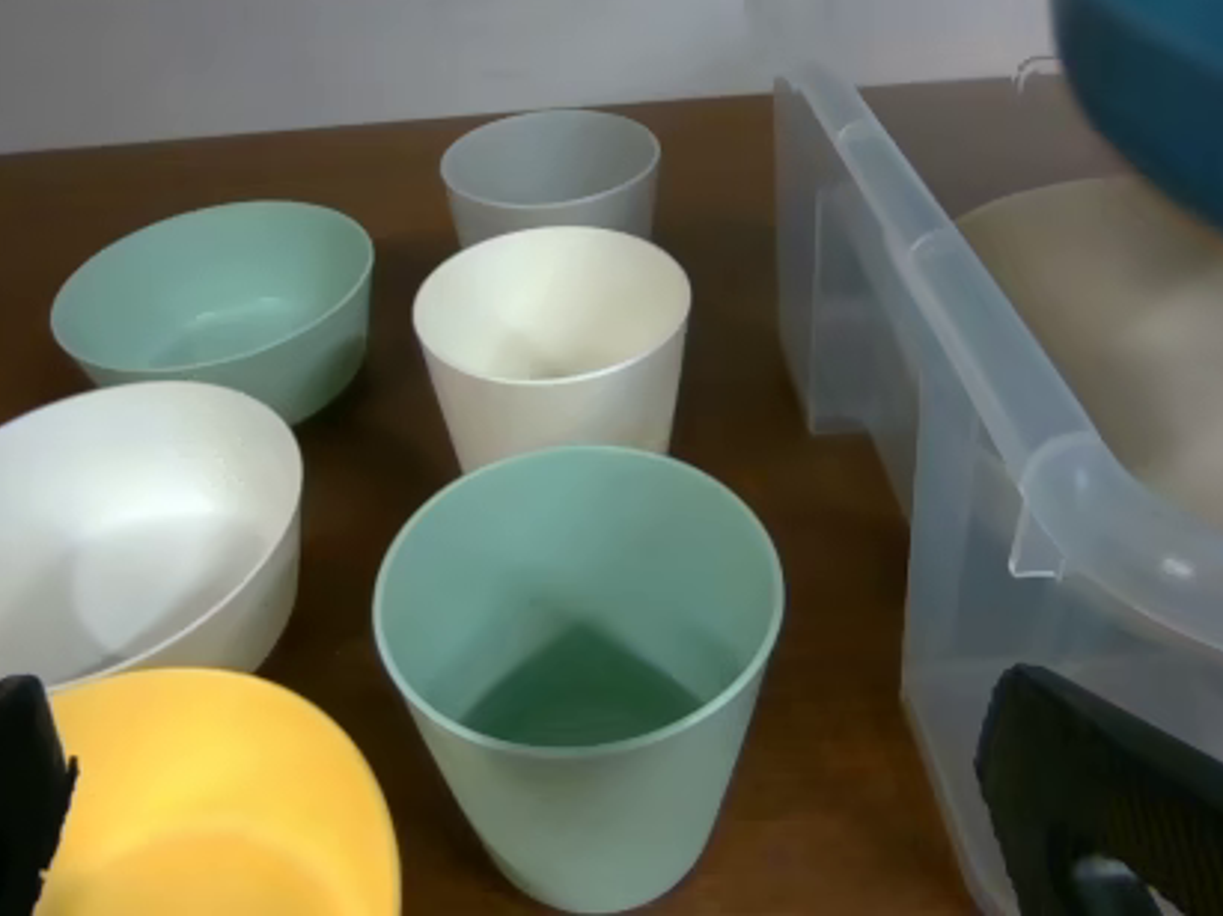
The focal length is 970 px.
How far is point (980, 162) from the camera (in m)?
0.34
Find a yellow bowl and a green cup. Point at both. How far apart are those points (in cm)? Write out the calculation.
Yellow bowl: pixel (227, 822), depth: about 23.3 cm
Green cup: pixel (578, 578), depth: about 23.2 cm
Offset across the image: about 10.4 cm
Depth offset = 23.3 - 23.2 = 0.1 cm
Distance = sqrt(offset across the image^2 + depth offset^2) = sqrt(10.4^2 + 0.1^2) = 10.4 cm
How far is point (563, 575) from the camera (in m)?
0.23
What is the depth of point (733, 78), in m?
0.58
